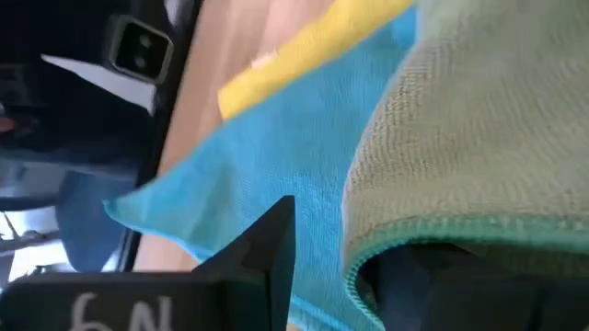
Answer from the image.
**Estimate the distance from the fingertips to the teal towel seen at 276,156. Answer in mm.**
I estimate 75 millimetres.

